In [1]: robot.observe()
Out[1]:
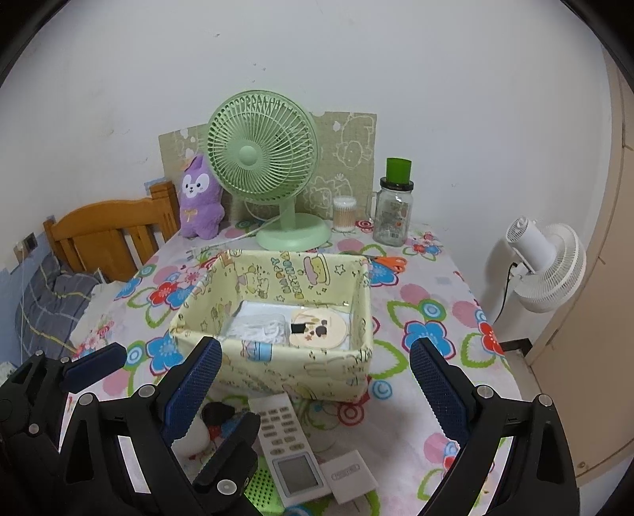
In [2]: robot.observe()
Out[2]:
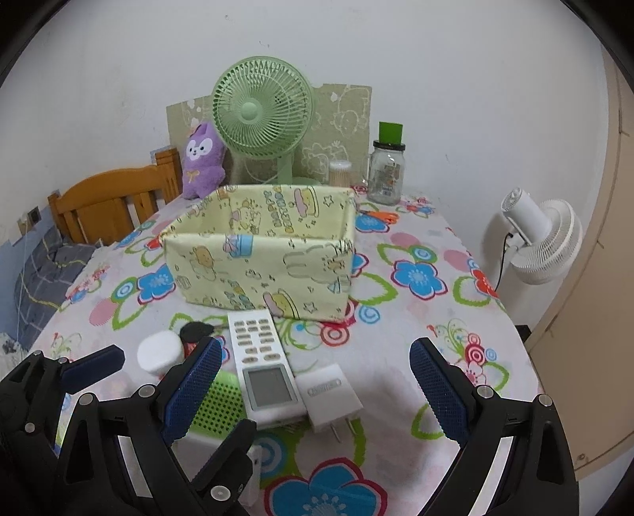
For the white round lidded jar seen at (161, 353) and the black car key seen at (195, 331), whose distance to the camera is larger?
Farther: the black car key
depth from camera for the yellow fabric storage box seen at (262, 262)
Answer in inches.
The camera is 8.5in from the yellow fabric storage box seen at (262, 262).
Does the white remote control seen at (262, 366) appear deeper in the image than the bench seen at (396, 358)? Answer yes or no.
no
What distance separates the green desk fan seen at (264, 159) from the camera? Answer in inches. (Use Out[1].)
Approximately 14.3in.
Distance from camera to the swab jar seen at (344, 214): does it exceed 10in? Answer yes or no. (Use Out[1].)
yes
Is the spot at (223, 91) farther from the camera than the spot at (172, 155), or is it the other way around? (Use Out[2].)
The spot at (172, 155) sits farther back.
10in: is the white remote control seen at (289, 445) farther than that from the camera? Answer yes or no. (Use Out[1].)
no
